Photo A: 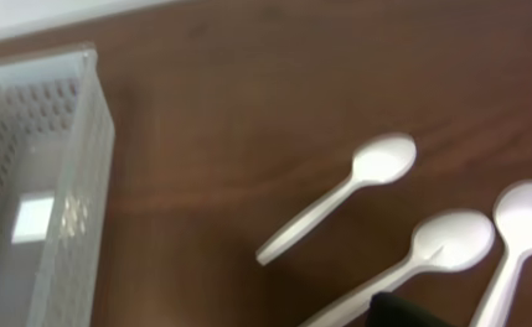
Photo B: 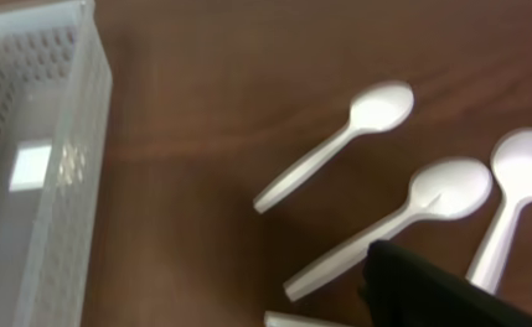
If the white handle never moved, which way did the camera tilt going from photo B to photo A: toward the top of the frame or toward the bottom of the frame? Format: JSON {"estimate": "toward the top of the frame"}
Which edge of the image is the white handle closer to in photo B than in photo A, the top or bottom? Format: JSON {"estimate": "top"}
